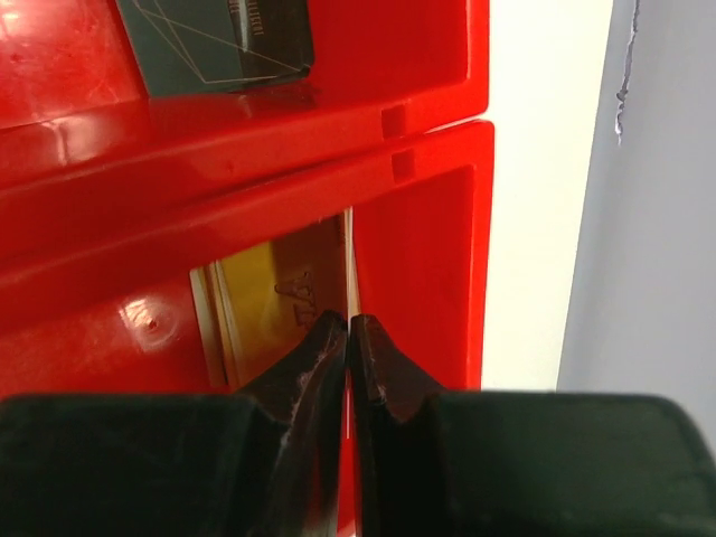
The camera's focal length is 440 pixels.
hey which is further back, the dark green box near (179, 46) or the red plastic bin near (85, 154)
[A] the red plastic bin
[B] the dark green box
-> B
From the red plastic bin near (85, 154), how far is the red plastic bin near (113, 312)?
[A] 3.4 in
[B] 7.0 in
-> A
